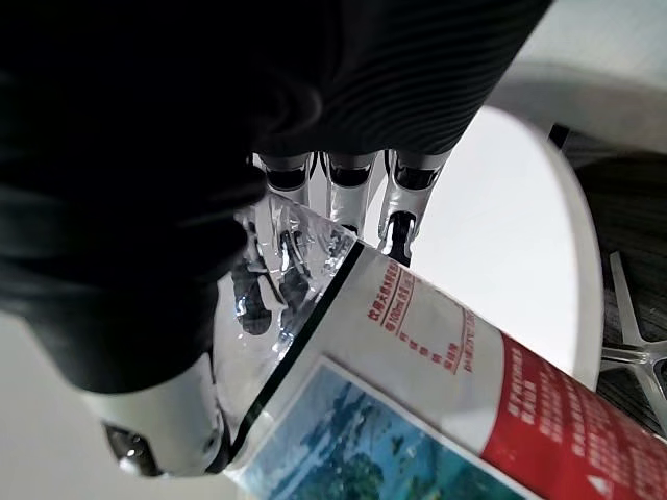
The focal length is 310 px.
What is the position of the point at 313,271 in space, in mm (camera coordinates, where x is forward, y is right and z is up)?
(96, -3, -3)

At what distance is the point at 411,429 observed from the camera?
0.258 ft

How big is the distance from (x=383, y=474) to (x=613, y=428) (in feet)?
0.249

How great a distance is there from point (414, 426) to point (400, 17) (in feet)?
0.279

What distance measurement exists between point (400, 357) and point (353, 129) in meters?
0.061

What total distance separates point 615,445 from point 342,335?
8.6cm

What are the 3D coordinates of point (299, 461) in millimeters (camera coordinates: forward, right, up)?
(80, -6, -51)

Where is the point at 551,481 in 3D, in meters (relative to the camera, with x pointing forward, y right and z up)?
(0.077, 0.056, -0.054)

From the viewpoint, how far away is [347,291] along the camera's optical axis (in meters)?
0.093

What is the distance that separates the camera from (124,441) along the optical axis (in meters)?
0.067

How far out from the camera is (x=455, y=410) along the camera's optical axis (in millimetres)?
81

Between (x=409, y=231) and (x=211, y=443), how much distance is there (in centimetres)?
11.8

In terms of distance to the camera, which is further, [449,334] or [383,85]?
[449,334]

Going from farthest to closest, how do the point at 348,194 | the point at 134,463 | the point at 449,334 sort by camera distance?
the point at 348,194 > the point at 449,334 > the point at 134,463

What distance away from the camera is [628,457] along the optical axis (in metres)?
0.088

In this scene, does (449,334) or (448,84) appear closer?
(448,84)

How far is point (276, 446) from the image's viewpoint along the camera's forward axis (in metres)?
0.081

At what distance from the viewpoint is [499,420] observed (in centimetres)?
8.1

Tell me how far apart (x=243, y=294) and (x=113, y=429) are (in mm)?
43

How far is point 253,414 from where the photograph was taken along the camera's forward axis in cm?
8.1

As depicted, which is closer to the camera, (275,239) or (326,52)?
(326,52)

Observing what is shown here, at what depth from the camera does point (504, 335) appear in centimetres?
10.1

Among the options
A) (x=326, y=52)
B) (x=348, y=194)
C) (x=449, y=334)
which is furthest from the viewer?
(x=348, y=194)
